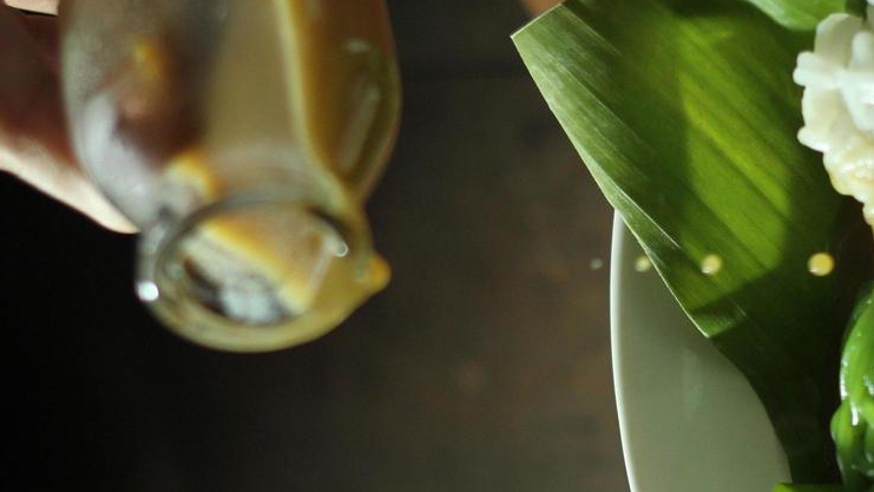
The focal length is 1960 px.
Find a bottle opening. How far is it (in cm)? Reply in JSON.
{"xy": [257, 271], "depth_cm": 28.2}
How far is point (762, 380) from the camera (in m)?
0.330
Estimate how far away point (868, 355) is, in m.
0.309
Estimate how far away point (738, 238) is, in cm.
32.9
